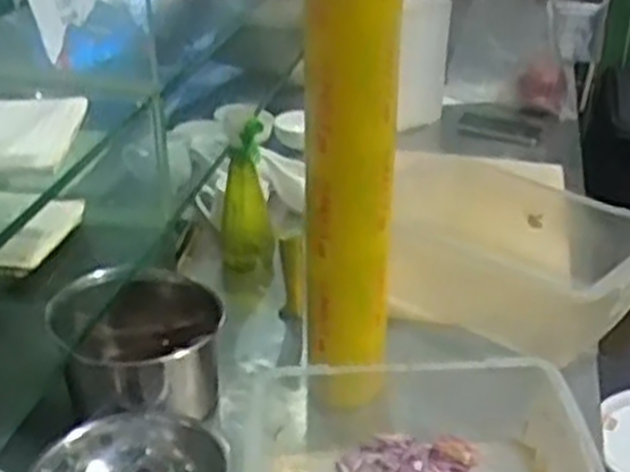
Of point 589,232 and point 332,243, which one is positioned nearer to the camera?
point 332,243

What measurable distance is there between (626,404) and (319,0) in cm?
111.6

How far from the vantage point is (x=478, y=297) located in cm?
104.5

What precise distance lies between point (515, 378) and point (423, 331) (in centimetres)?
19.2

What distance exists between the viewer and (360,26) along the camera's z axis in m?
0.78

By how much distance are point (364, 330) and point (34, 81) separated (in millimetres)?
434

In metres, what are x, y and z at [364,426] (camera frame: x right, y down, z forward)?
(0.053, 0.203, 0.957)

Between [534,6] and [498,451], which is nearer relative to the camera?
[498,451]

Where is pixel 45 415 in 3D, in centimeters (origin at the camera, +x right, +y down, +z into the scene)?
(-30.1, 20.4, 104.1)

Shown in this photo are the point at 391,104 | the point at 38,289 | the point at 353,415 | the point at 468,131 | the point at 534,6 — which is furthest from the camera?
the point at 534,6

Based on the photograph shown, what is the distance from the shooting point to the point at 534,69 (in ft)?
5.88

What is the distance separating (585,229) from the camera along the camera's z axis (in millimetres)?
1206

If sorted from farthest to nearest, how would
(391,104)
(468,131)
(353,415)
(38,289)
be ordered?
(468,131), (38,289), (353,415), (391,104)

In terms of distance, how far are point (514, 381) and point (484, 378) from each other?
0.03m

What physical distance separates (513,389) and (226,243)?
486 mm

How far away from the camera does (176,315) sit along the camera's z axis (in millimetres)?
1033

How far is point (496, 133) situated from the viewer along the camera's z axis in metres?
1.66

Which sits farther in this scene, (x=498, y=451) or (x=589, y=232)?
(x=589, y=232)

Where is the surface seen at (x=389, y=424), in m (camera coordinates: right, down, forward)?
(0.080, 0.201, 0.953)

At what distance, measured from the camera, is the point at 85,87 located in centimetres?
99.6

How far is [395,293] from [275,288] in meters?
0.20

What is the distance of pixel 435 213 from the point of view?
1261mm

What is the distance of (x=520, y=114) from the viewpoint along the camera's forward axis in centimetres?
166.4
